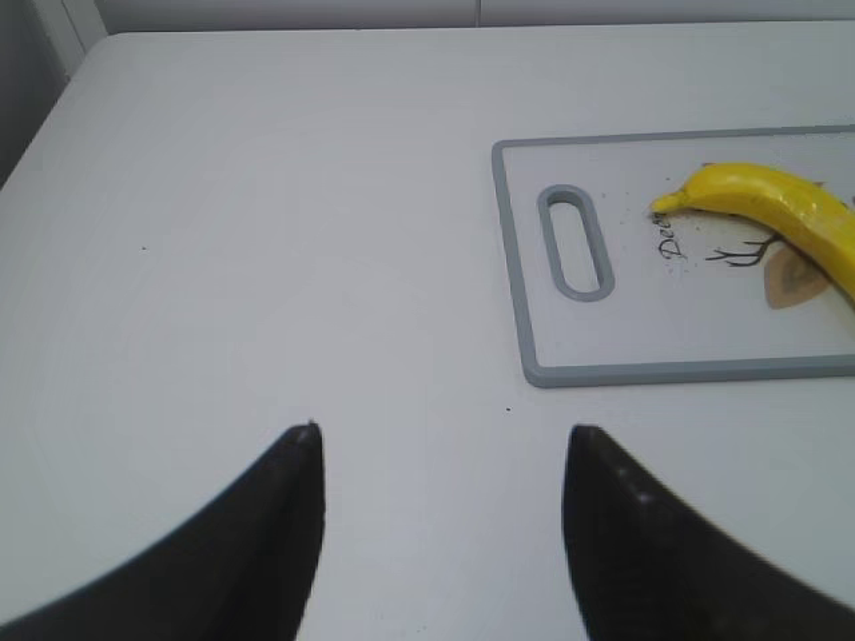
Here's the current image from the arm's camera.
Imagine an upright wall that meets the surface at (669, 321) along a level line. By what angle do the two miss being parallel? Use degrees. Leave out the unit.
90

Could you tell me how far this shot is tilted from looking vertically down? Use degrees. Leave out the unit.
37

